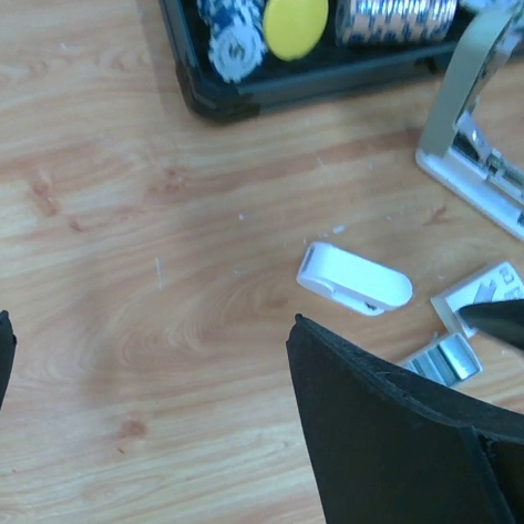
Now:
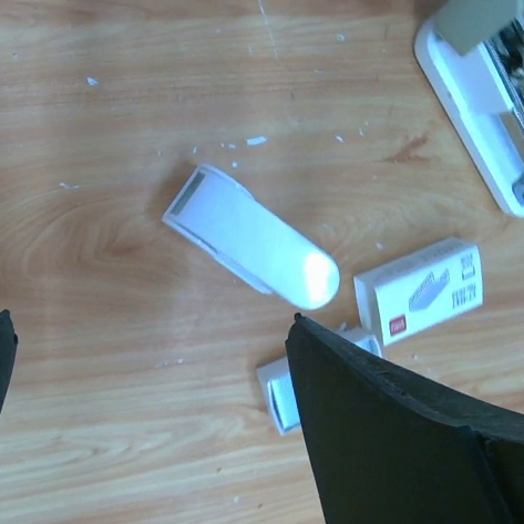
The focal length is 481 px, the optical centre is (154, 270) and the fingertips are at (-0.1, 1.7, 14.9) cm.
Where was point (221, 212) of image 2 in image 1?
[330, 262]
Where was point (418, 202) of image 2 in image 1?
[457, 245]
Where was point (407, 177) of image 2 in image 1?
[442, 232]
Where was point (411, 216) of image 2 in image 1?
[456, 254]
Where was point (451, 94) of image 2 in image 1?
[448, 180]
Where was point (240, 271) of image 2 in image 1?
[353, 302]
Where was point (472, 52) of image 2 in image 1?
[446, 154]
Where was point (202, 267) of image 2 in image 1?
[328, 306]
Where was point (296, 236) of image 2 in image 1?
[379, 266]
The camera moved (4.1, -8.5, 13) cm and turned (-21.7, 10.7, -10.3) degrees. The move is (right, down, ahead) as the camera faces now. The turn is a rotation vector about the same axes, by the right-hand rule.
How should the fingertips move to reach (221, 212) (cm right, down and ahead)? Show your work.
Match in image 1: (330, 262)
Lens distortion: small
Corrected for the turn = (330, 262) rotated by (21.7, -10.7, 10.3) degrees = (257, 101)
Disparity in y = 101 - 212 = -111 px
Pixels from centre = 101 - 270 = -169 px
Depth = (focal length * move down - pixels from centre * move ahead) / disparity = (481 * (-8.5) - (-169) * 13) / (-111) = (-4088.5 - (-2197)) / (-111) = -1891.5 / (-111) = 17.0 cm
Right of the camera = (x - centre x) * depth / focal length = (221 - 154) * 17.0 / 481 = 2.4 cm
Down from the camera = (y - centre y) * depth / focal length = (212 - 270) * 17.0 / 481 = -2.0 cm
Offset = (right, down, depth) - fingertips = (2.4, -2.0, 17.0) - (-0.1, 1.7, 14.9) = (2.5, -3.7, 2.1) cm
Between the fingers? no
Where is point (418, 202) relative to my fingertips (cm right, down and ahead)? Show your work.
Match in image 1: (457, 245)
Lens distortion: small
Corrected for the turn = (457, 245) rotated by (21.7, -10.7, 10.3) degrees = (375, 110)
Disparity in y = 110 - 202 = -92 px
Pixels from centre = 110 - 270 = -160 px
Depth = (focal length * move down - pixels from centre * move ahead) / disparity = (481 * (-8.5) - (-160) * 13) / (-92) = (-4088.5 - (-2080)) / (-92) = -2008.5 / (-92) = 21.8 cm
Right of the camera = (x - centre x) * depth / focal length = (418 - 154) * 21.8 / 481 = 12.0 cm
Down from the camera = (y - centre y) * depth / focal length = (202 - 270) * 21.8 / 481 = -3.1 cm
Offset = (right, down, depth) - fingertips = (12.0, -3.1, 21.8) - (-0.1, 1.7, 14.9) = (12.1, -4.8, 6.9) cm
Between the fingers? no
